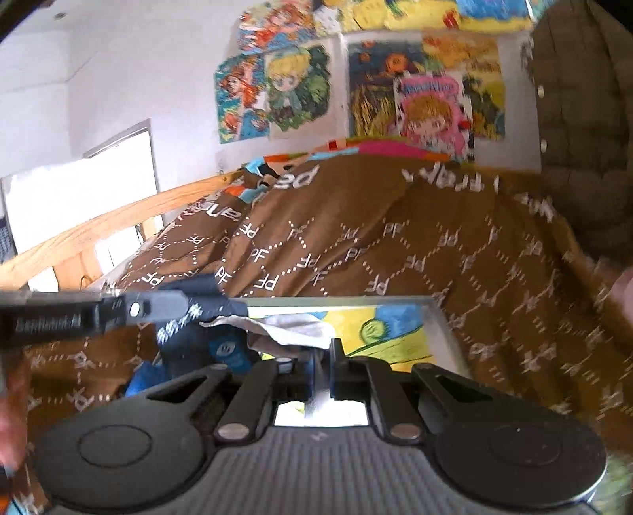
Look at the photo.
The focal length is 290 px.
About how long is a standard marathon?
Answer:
About 42 kilometres.
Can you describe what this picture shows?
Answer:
A black and grey gripper holds a pale piece of fabric over a shallow picture-covered tray on a bed, with colourful cartoon pictures on the wall behind.
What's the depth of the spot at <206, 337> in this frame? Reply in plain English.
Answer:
The camera is 0.179 m from the spot at <206, 337>.
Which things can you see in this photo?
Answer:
I can see a gripper, a patterned bed cover, a tray, dark blue fabric, a wooden rail, cartoon pictures on a wall and a dark quilted item.
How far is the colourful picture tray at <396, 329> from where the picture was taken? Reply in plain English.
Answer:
Roughly 0.384 m from the viewpoint.
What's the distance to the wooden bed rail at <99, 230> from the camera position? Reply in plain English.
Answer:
0.507 m, roughly.
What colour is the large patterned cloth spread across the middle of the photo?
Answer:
It is brown with a white pattern.
